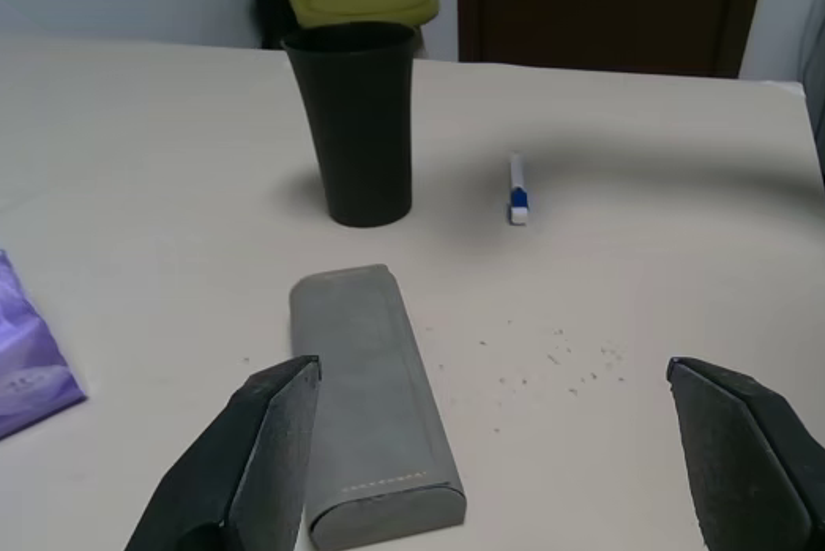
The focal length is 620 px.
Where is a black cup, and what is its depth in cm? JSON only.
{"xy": [350, 67], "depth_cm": 34.8}
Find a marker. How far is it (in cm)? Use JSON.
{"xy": [519, 198], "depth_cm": 42.9}
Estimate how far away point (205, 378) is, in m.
0.311
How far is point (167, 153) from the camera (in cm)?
54.8
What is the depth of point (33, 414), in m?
0.283
